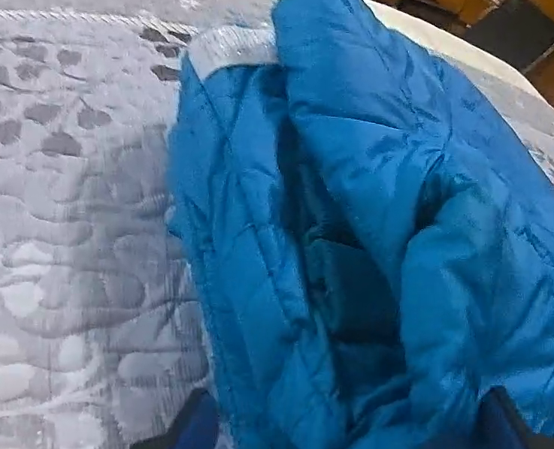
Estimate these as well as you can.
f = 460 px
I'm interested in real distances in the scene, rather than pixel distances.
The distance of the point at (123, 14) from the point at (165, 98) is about 13 cm.
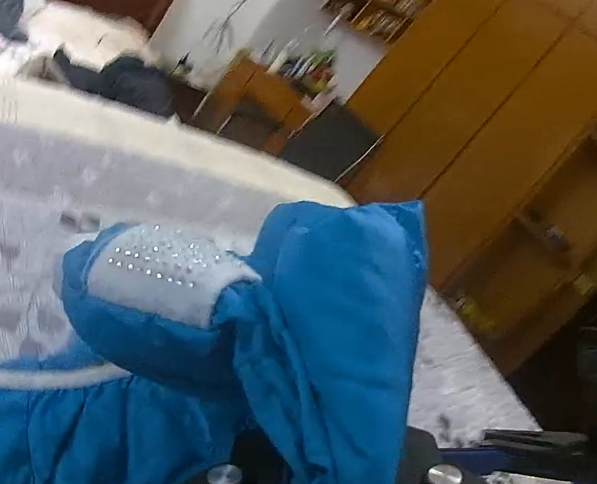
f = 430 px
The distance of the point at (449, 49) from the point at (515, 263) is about 114 cm.
